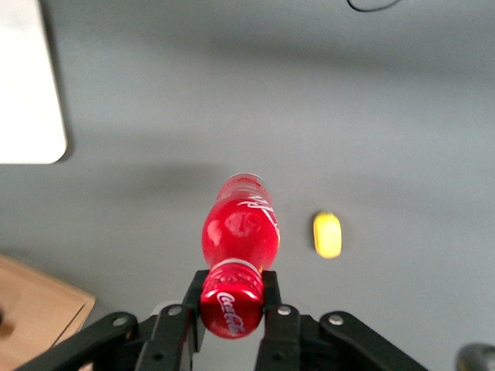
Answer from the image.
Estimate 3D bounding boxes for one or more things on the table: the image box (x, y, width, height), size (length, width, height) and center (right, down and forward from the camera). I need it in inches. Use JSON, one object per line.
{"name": "yellow plastic capsule", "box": [313, 212, 29, 47], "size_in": [3.0, 1.8, 1.8], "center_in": [5.5, 3.4, 21.1]}

